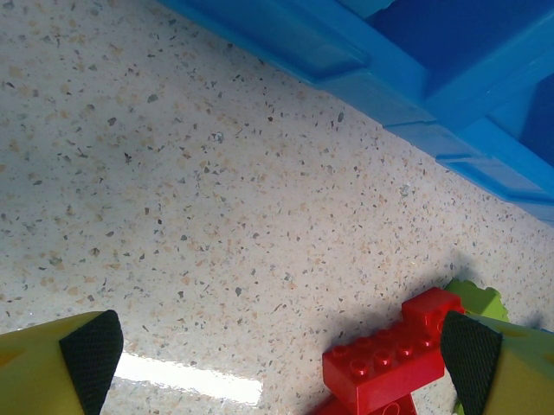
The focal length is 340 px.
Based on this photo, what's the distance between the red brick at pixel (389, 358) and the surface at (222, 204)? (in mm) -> It's about 123 mm.
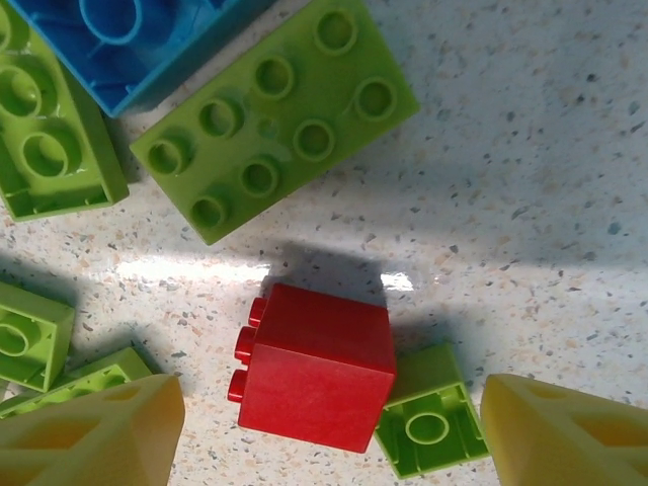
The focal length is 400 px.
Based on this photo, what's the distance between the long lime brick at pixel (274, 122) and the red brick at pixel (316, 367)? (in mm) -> It's about 63 mm.
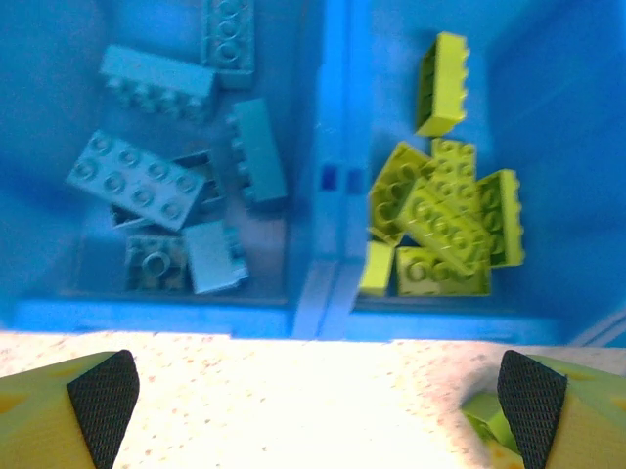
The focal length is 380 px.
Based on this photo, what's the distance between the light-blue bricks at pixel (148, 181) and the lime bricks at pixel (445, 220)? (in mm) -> It's about 177 mm.
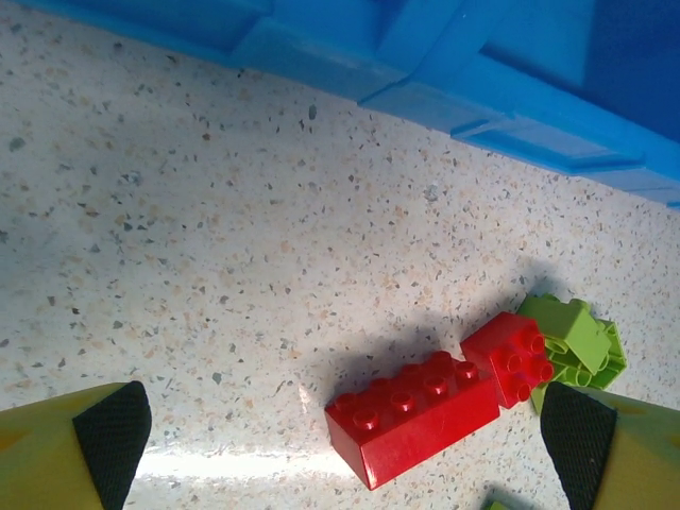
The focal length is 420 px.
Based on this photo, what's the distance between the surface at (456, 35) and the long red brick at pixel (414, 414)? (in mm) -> It's about 125 mm.
